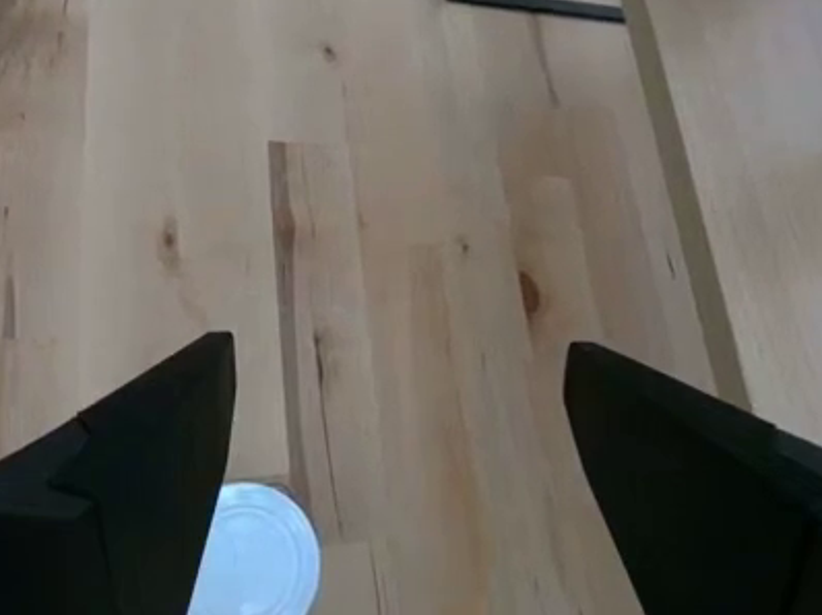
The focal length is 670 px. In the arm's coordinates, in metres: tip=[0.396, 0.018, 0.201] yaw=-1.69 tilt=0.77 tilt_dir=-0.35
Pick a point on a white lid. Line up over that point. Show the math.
White lid: pixel (259, 578)
Going straight down, the gripper lands at: (264, 466)
Offset right in the image: about -0.012 m
Offset up in the image: about -0.038 m
Image right, in the arm's axes = (cos(yaw), sin(yaw)) = (cos(-1.69), sin(-1.69)) = (-0.119, -0.993)
Image up, in the arm's axes = (-sin(yaw), cos(yaw)) = (0.993, -0.119)
Move = offset right * image right + offset up * image up = -0.012 * (-0.119, -0.993) + (-0.038) * (0.993, -0.119) = (-0.036, 0.016) m
New position = tip + move = (0.396, 0.018) + (-0.036, 0.016) = (0.360, 0.034) m
Distance to move = sqrt((-0.036)^2 + 0.016^2) = 0.039 m
Already lined up (within 0.02 m)? 0.039 >= 0.02, so no
